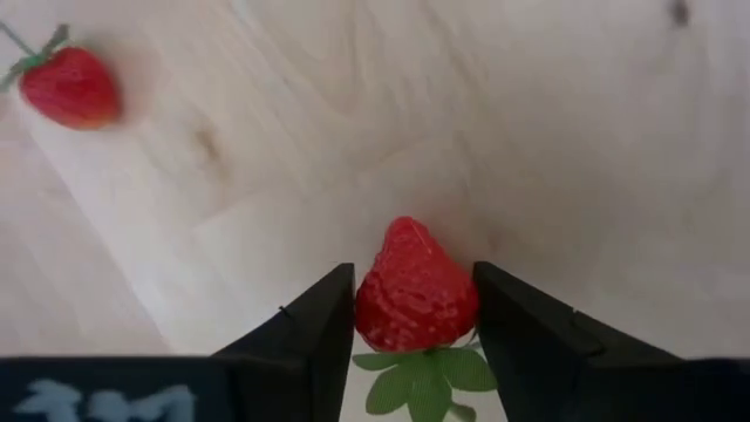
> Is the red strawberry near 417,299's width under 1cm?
Nope
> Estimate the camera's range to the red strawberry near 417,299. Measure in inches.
The camera is 3.5in from the red strawberry near 417,299.
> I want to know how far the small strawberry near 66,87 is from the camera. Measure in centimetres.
The small strawberry near 66,87 sits about 12.2cm away.
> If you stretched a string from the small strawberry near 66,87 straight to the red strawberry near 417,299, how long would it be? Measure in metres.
0.130m
